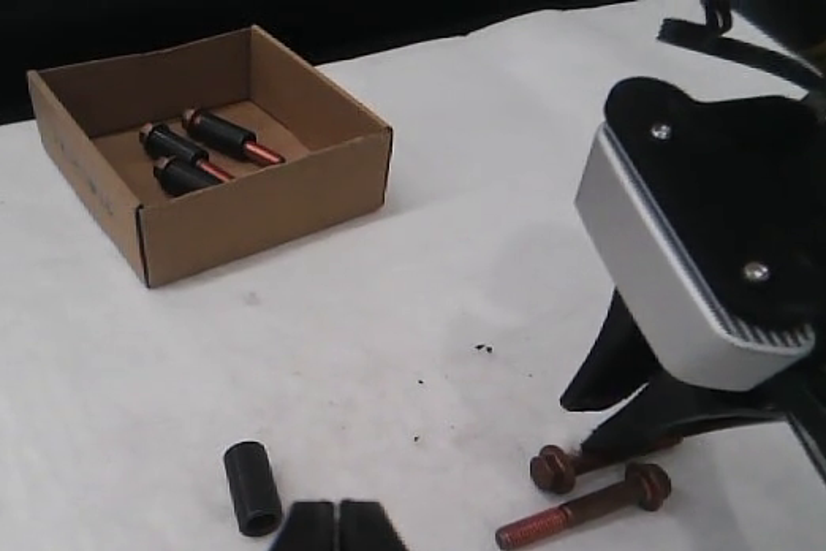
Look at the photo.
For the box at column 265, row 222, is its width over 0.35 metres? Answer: nope
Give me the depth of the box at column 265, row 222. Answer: 15.5 inches
